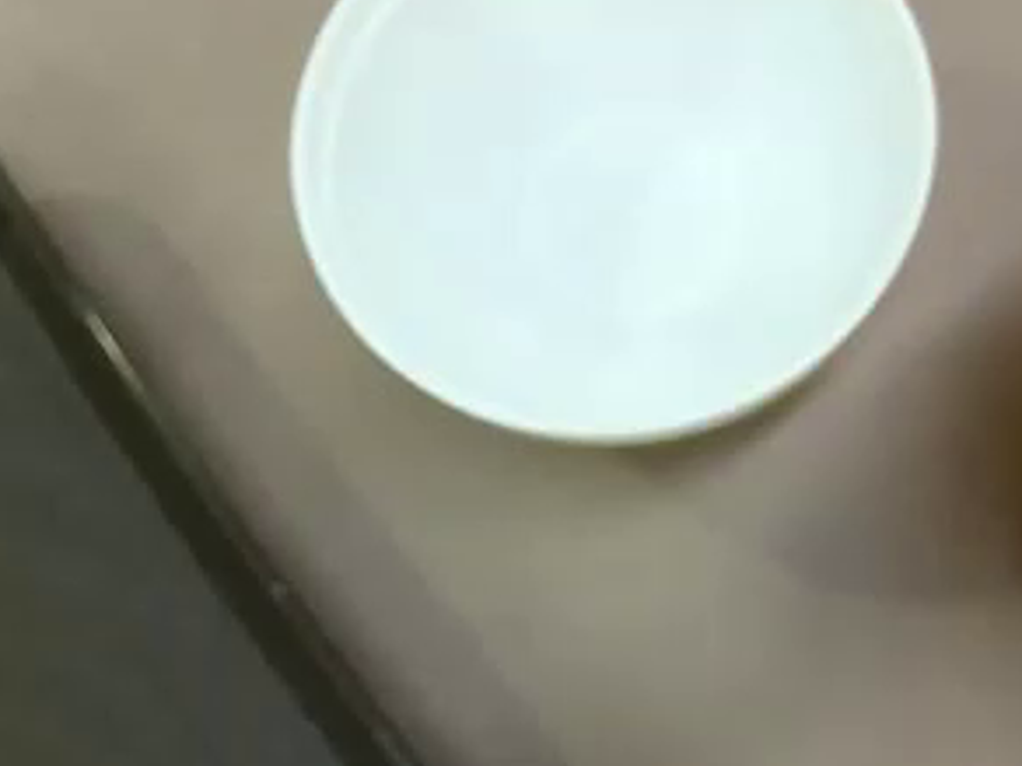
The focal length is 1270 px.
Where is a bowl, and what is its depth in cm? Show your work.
Location: (610, 138)
Opposite edges: (336, 4), (890, 281)
Size in the image = sqrt((890 - 336)^2 + (281 - 4)^2) = 619 px
True size: about 11.8 cm
Distance from the camera = focal length * true size / size in the image = 1270 * 11.8 / 619 = 24.2 cm
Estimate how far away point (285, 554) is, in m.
0.252
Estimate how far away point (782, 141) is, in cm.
24.1
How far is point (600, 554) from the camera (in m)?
0.249
